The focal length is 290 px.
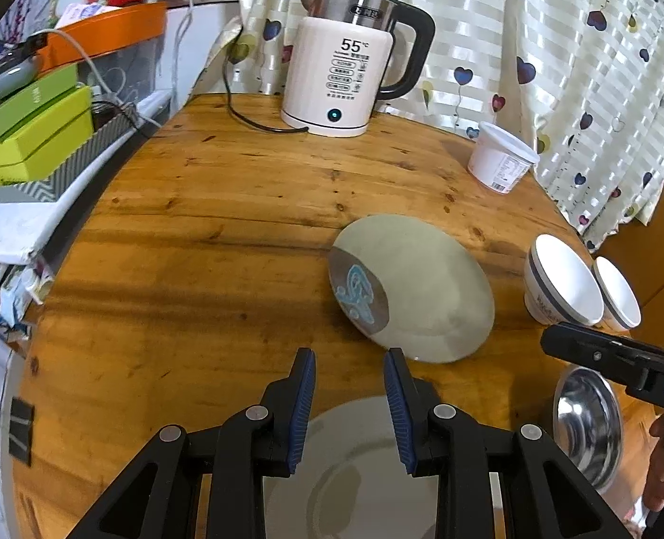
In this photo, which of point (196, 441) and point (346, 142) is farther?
point (346, 142)

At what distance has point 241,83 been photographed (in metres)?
0.500

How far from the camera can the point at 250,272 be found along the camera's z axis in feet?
0.738

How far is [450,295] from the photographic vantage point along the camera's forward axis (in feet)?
0.790

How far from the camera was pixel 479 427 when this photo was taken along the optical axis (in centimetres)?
6.6

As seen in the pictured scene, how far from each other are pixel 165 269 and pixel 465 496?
0.239m

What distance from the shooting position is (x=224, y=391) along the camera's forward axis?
0.164m

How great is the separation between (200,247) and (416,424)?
218 millimetres

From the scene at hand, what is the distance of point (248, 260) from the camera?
0.761ft

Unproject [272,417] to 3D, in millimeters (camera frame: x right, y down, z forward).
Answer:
(-18, 43, 77)

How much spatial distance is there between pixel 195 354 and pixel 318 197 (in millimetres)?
200

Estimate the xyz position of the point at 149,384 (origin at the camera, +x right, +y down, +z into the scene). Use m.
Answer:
(-0.121, 0.074, 0.153)

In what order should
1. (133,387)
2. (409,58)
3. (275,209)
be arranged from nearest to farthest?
(133,387)
(275,209)
(409,58)

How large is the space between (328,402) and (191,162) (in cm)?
30.2

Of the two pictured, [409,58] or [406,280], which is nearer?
[406,280]

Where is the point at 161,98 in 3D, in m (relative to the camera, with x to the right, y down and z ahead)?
(-0.358, -0.357, 0.450)

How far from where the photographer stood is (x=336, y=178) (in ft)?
1.086

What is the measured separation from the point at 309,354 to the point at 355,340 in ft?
0.318

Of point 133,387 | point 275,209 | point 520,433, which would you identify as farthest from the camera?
point 275,209

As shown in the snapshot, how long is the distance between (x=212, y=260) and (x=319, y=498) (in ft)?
0.625

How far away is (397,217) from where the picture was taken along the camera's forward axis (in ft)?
0.904

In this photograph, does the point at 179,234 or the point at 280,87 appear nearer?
the point at 179,234

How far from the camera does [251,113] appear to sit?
0.423 metres
